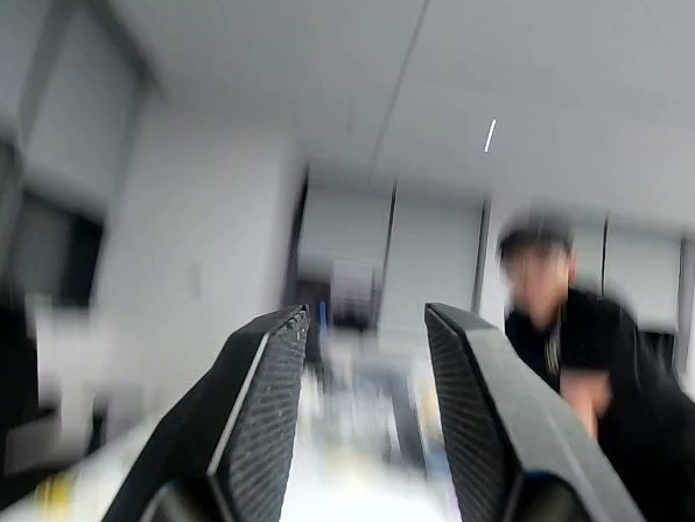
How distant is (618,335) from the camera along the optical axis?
826mm

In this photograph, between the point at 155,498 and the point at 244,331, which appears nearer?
the point at 155,498

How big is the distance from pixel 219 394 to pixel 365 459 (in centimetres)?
95.8

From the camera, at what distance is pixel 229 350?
2.79 inches

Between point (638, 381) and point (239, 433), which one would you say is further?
point (638, 381)

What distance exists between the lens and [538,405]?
57 mm

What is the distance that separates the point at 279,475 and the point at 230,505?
20 mm

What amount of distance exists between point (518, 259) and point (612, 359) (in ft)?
1.06

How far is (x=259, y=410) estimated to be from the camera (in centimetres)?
6.3

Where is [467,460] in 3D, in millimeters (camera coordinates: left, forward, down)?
(-23, 65, 39)

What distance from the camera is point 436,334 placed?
0.09m

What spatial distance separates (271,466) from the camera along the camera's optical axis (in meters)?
0.07

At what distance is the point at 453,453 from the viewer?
0.07 meters

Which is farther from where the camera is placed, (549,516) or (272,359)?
(272,359)

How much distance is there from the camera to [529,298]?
37.13 inches

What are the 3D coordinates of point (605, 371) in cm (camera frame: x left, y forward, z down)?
(-62.8, 82.8, 26.9)

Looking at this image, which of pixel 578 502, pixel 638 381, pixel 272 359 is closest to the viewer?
pixel 578 502

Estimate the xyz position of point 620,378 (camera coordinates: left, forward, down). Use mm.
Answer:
(-661, 820, 285)

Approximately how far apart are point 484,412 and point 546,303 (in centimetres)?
100.8

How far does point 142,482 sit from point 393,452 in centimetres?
113.6

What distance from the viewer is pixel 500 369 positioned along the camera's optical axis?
64mm

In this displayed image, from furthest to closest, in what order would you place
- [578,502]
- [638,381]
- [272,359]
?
[638,381] → [272,359] → [578,502]

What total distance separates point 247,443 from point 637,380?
1.07 meters
